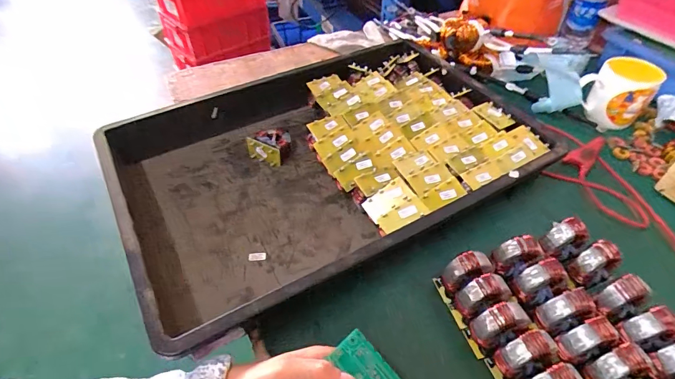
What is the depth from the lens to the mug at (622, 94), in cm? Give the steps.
Edges: (579, 79), (666, 79)
True size parallel to the image plane ≈ 14.3 cm
Size in pixels = 666 − 579 = 87 px
Focal length ≈ 390 px
Depth = focal length × true size ÷ size in pixels = 390 × 14.3 ÷ 87 = 64.1 cm
